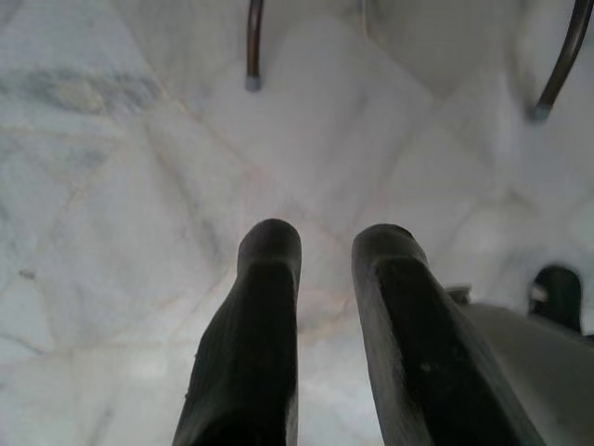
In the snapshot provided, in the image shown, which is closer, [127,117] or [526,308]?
[526,308]

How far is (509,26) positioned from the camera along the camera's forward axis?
584 millimetres

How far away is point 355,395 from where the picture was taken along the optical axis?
61.0cm

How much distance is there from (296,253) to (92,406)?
743mm

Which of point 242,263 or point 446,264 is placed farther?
point 446,264

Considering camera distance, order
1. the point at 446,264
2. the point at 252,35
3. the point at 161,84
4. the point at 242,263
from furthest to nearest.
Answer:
the point at 161,84 → the point at 446,264 → the point at 252,35 → the point at 242,263

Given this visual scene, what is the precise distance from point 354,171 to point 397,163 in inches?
2.75

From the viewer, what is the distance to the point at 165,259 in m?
0.645

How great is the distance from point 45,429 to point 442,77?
0.917m

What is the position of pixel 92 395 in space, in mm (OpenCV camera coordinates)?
(-368, 309, 666)

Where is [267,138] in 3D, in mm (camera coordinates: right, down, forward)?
(-52, -136, 620)

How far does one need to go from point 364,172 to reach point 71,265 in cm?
53.8

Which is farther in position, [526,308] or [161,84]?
[161,84]

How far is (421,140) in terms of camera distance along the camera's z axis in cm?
59.5

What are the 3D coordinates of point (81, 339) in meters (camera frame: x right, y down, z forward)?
(-0.388, 0.210, 0.667)

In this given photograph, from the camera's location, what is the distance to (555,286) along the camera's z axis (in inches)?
22.44

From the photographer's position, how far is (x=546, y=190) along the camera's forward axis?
0.578m

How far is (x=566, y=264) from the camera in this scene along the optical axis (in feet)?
1.889

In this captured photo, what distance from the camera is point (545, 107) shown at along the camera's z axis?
1.808 feet

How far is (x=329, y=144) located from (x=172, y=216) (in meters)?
0.292

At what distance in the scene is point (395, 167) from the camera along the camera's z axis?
59.9 cm

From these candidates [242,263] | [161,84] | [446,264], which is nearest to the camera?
[242,263]

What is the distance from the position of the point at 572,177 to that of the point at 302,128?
0.425 m
